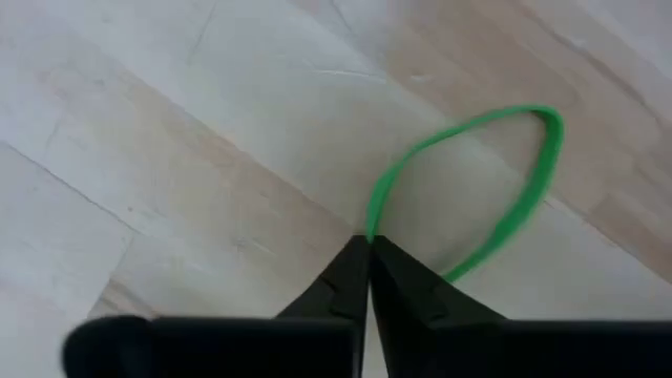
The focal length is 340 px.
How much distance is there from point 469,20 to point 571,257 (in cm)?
8.0

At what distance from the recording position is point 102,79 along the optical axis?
10.7 centimetres

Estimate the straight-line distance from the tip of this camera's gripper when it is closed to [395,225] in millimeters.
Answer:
11

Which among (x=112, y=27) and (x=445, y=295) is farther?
(x=112, y=27)

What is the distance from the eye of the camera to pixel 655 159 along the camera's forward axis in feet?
0.327

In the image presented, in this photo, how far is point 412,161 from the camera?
0.344 ft

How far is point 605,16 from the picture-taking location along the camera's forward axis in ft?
0.304

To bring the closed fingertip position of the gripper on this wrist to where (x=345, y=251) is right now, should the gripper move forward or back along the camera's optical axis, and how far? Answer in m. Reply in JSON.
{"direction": "back", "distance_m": 0.018}

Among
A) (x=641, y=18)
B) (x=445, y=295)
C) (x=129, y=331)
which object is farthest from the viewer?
(x=641, y=18)

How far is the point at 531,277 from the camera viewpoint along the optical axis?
110 mm

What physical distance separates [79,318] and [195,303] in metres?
0.047

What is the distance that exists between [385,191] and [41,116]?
115 millimetres

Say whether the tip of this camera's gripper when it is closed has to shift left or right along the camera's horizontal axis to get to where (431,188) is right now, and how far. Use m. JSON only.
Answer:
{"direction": "right", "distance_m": 0.019}

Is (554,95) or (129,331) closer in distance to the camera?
(129,331)

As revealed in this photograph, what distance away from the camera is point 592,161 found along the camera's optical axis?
0.332 ft

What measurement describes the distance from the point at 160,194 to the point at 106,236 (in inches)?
1.05

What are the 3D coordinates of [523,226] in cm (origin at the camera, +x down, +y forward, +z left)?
(1.1, 10.7, -5.9)

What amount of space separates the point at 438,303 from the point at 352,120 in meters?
0.061

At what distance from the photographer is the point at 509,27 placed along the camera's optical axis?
0.312ft

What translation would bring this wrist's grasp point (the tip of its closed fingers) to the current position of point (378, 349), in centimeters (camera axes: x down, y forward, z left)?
(3.7, 1.1, -0.5)

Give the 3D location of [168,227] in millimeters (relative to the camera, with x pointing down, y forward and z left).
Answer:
(12, 116, 57)

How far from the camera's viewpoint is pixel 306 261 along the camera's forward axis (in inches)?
4.52

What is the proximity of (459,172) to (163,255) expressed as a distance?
10.3 centimetres

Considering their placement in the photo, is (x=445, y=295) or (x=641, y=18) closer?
(x=445, y=295)

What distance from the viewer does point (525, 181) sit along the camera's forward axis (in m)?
0.104

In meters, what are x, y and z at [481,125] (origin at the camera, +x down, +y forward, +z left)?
(-0.020, 0.101, -0.043)

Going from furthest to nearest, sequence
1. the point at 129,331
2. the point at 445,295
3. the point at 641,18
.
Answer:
the point at 641,18 → the point at 445,295 → the point at 129,331
